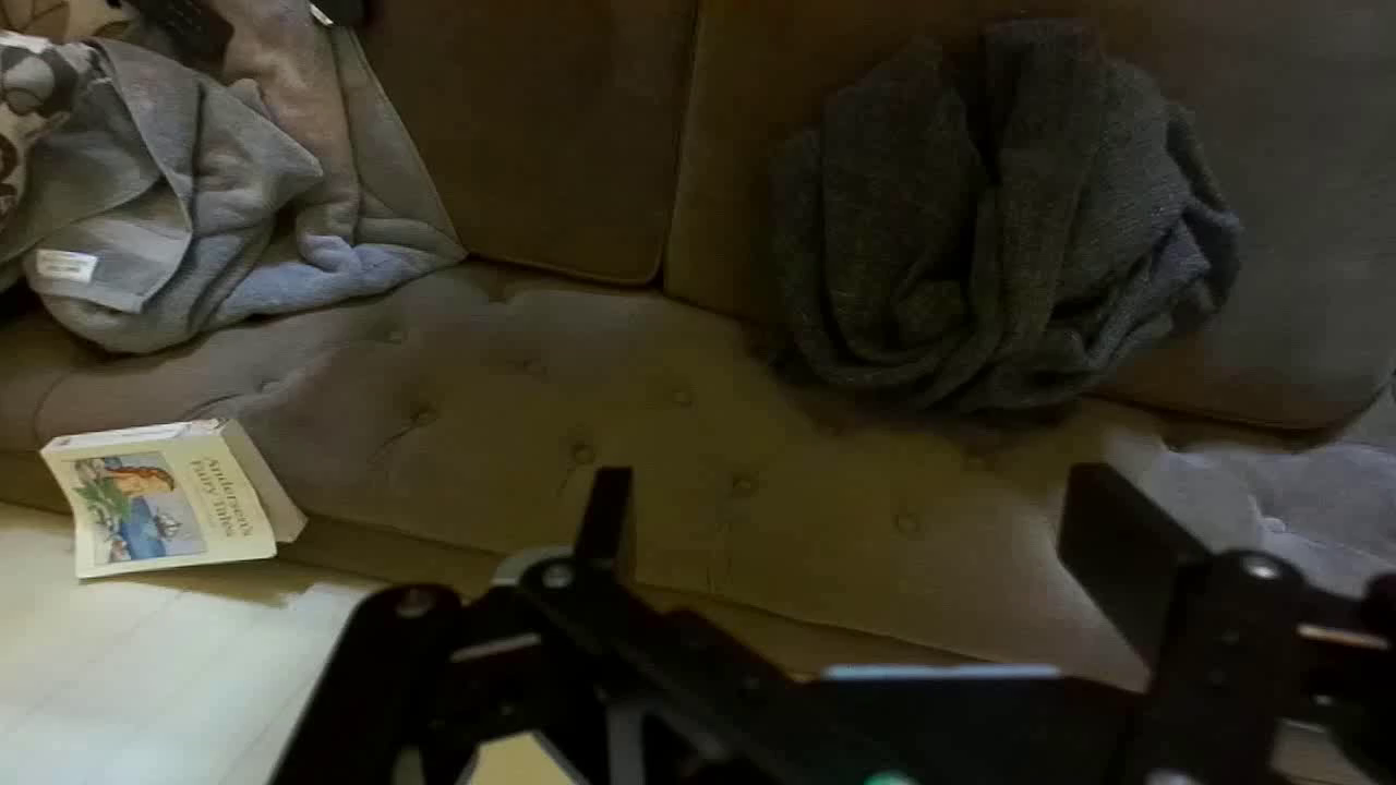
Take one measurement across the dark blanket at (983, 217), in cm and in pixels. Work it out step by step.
True size ≈ 40.7 cm
Endpoints: (768, 229), (1228, 205)
Size in pixels = √((1228 - 768)² + (229 - 205)²) = 461 px
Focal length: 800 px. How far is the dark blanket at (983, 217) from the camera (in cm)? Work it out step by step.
Distance = focal length × true size / size in pixels = 800 × 40.7 / 461 = 70.6 cm
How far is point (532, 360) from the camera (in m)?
0.856
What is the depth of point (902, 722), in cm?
8.8
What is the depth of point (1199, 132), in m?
0.702
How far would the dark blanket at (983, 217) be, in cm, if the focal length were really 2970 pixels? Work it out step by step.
Distance = focal length × true size / size in pixels = 2970 × 40.7 / 461 = 262.2 cm
